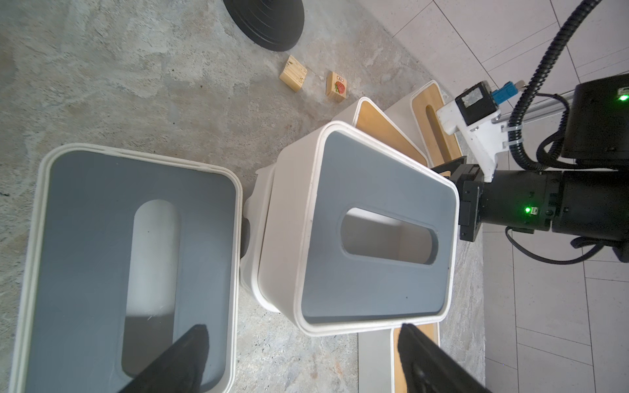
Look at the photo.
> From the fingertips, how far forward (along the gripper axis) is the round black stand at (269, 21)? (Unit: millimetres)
281 millimetres.
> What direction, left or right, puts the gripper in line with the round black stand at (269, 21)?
Left.
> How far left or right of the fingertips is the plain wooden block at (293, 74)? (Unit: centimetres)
Left: 1.6 centimetres.
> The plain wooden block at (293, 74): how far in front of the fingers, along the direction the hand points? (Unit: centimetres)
26.9 centimetres.
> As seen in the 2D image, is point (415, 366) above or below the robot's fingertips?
Below.
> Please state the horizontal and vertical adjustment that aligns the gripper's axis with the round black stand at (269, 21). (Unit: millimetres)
Left: 45 millimetres / up: 158 millimetres.
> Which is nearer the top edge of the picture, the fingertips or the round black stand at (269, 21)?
The round black stand at (269, 21).
